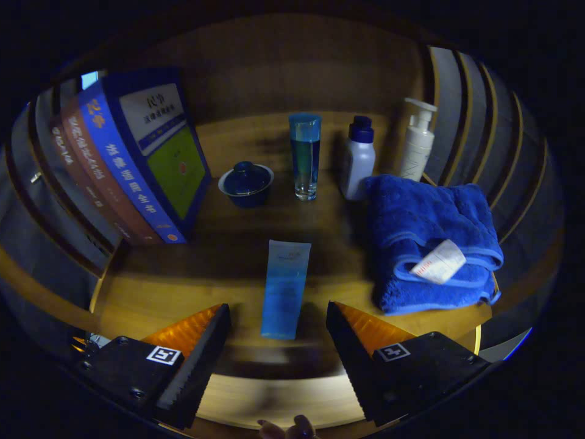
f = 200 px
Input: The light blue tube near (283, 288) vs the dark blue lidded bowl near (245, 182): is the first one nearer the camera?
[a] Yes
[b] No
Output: a
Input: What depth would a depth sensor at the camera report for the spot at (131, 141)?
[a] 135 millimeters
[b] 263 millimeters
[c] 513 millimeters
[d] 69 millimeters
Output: a
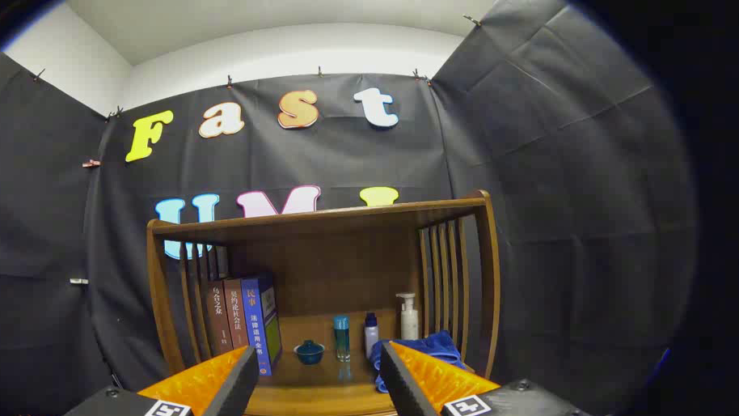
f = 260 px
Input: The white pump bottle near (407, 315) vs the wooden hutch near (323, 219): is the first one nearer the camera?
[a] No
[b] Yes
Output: a
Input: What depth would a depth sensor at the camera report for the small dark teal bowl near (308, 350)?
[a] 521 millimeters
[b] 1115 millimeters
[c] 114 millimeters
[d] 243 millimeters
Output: a
